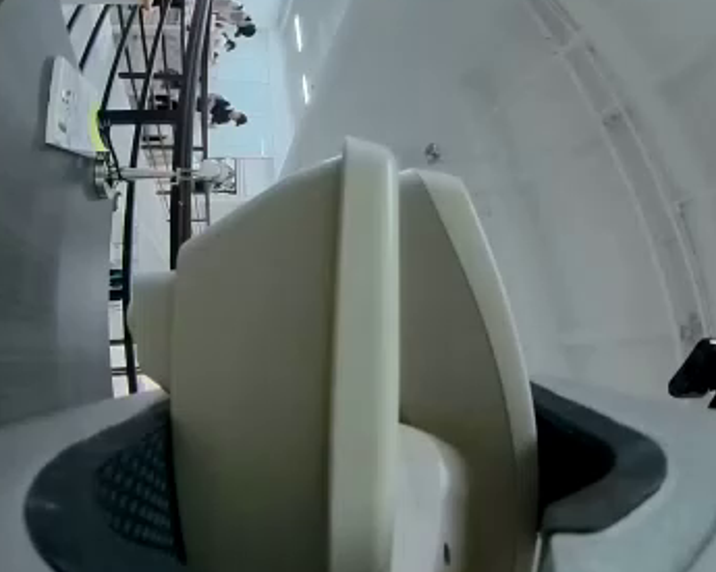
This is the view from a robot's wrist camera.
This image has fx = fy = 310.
which farther the spot at pixel 173,38 or the spot at pixel 640,233 ... The spot at pixel 173,38.
true distance the spot at pixel 505,212 to the spot at pixel 517,220 ... 0.6 feet.
range to the spot at pixel 615,287 ... 6.5 feet.
depth of the spot at pixel 536,98 ... 7.2 feet.
distance camera to the spot at pixel 505,212 ... 9.2 feet.
depth to the spot at pixel 567,86 ... 6.2 feet.
sensor-to-spot at pixel 517,220 distance ... 8.8 feet.
